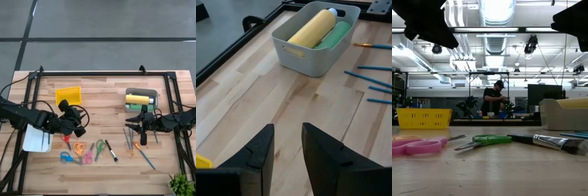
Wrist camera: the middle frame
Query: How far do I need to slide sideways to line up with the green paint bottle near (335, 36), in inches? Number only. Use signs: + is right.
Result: +5.3
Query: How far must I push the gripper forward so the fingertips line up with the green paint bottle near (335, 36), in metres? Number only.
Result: 0.334
